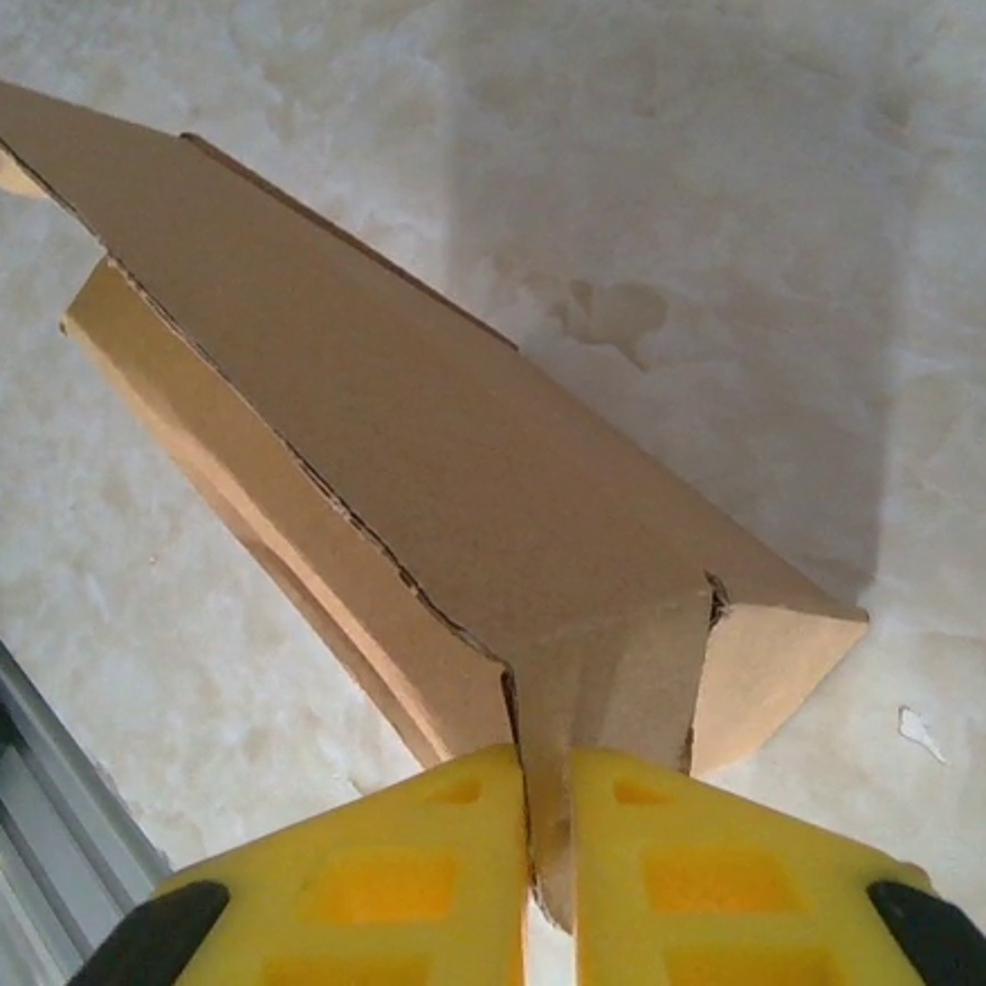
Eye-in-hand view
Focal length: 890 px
Question: In this shot from the gripper camera, is the brown paper box at x=508, y=571 aligned to within 0.04 m with the direction the gripper points?
Answer: Yes

Question: Would the small white scrap at x=913, y=726 be too far away for the gripper fingertips to reach if they can move at most 0.1 m in a straight line?
Answer: Yes

Question: to bring the brown paper box at x=508, y=571 to the small white scrap at x=913, y=726, closer to camera or farther from camera?
Answer: Farther

